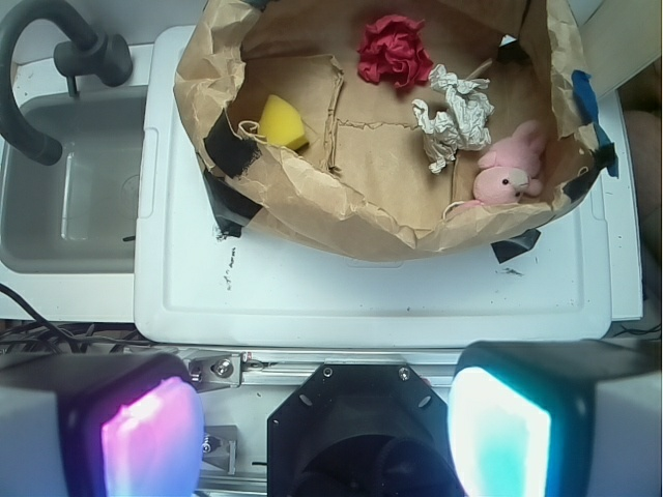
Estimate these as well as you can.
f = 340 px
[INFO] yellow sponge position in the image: 283,121
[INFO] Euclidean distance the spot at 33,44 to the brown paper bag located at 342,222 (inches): 16
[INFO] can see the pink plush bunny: True.
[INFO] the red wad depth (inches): 10
